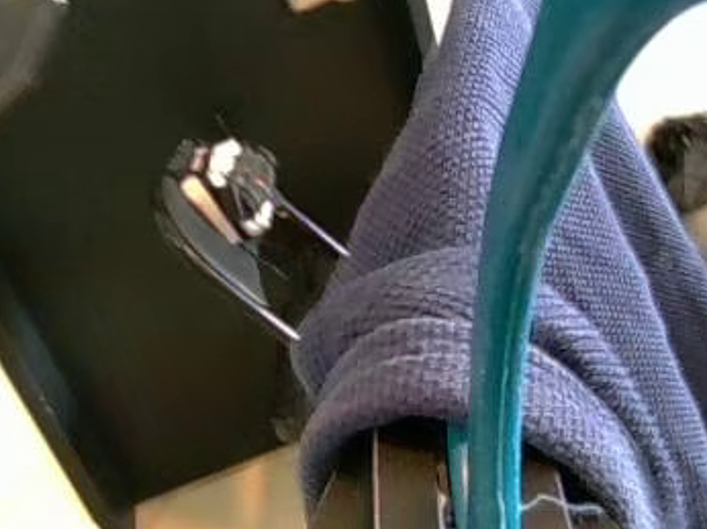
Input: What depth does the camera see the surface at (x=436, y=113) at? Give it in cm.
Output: 12.4 centimetres.
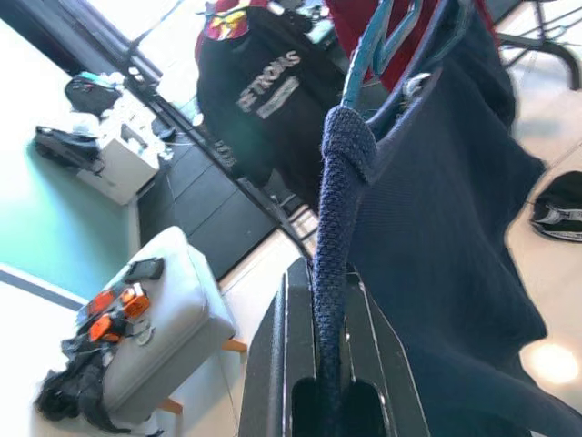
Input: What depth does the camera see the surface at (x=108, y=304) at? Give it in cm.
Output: 125.4 centimetres.
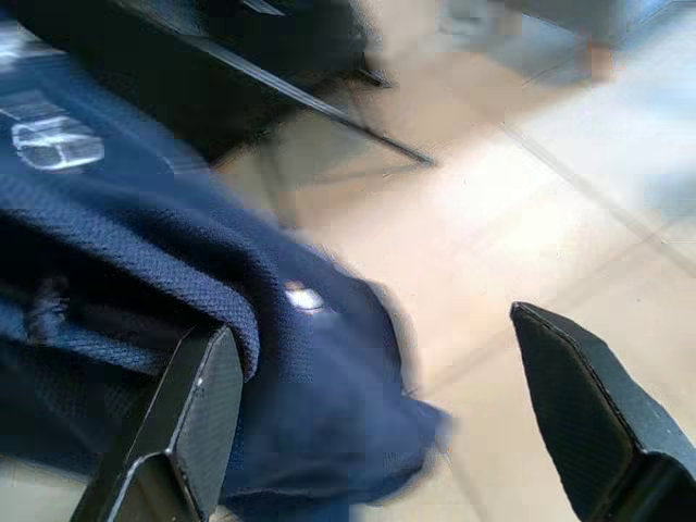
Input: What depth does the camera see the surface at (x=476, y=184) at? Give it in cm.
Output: 102.6 centimetres.
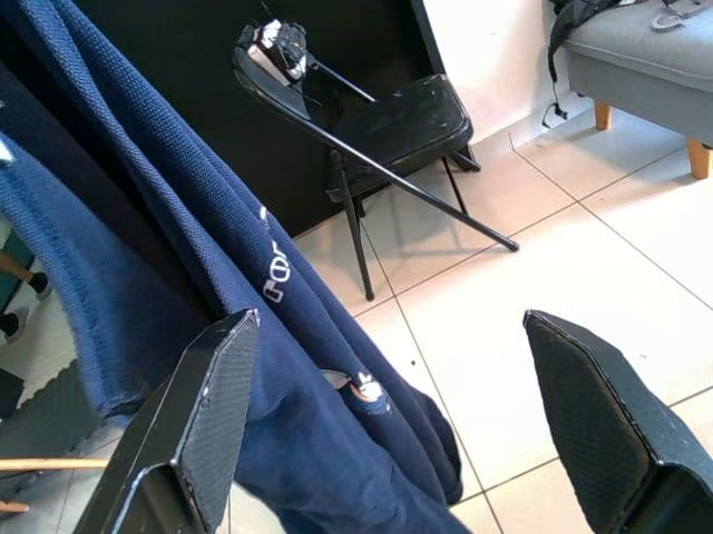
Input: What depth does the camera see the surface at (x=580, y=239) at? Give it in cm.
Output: 109.7 centimetres.
